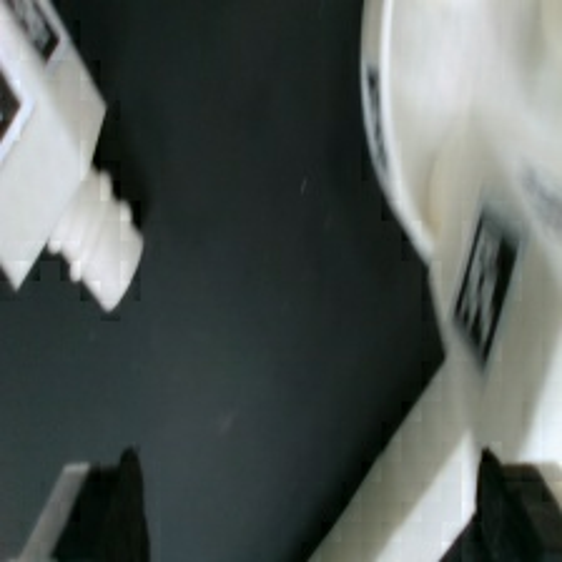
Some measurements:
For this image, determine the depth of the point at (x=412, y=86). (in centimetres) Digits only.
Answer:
15.4
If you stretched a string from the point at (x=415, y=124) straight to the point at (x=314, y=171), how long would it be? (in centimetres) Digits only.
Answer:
4.1
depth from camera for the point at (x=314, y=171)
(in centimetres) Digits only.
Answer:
16.8
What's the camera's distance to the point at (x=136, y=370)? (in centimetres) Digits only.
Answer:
18.1
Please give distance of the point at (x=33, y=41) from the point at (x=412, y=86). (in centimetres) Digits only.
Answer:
13.2
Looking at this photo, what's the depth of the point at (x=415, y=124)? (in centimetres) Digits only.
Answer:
15.7
